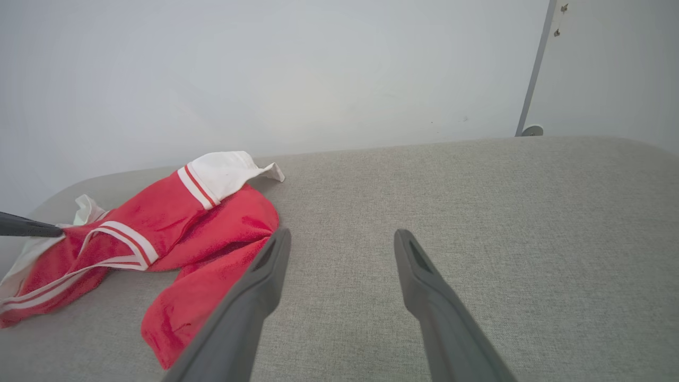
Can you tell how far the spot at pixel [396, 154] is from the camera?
39.2 centimetres
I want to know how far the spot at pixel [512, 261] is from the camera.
21.8 centimetres
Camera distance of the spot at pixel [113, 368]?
21.3 centimetres
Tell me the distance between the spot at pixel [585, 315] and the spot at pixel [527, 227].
8.4 centimetres
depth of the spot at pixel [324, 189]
33.6 centimetres
